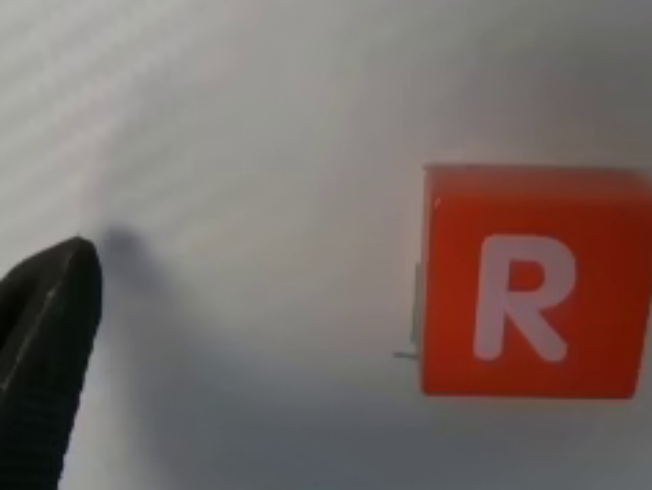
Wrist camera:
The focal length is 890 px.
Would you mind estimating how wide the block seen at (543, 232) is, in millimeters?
29mm

